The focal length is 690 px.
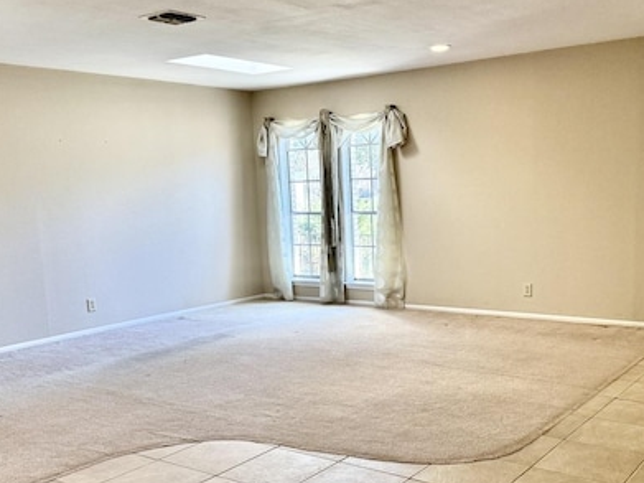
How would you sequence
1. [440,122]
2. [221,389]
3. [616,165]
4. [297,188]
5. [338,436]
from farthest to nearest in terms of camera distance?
[297,188], [440,122], [616,165], [221,389], [338,436]

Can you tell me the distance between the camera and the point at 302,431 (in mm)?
3846

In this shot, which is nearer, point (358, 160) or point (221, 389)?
point (221, 389)

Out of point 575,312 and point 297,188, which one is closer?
point 575,312

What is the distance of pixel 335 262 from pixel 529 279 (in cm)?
237

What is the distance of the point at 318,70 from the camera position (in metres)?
7.08

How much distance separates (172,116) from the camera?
7.76m

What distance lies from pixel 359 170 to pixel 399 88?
1056 millimetres

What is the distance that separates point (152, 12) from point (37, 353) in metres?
3.17

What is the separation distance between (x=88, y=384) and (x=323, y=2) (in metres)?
3.09

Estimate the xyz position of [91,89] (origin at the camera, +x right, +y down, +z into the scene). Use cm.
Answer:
(-219, -143, 700)

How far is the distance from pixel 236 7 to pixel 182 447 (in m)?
2.70

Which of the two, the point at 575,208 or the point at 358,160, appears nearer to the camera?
the point at 575,208

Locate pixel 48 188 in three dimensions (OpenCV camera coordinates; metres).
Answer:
(-2.48, -0.47, 6.65)

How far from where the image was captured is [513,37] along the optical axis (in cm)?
561

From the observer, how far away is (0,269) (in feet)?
20.7

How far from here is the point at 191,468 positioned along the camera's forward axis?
3.43 m

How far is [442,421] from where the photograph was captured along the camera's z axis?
3.85 m

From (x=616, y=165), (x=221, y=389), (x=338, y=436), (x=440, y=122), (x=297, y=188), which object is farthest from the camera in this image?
(x=297, y=188)

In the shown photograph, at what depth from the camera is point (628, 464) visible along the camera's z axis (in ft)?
10.1

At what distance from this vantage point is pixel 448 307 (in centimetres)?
718

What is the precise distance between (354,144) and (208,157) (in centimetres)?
169

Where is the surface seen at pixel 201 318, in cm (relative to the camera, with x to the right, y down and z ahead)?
(-126, 82, 741)
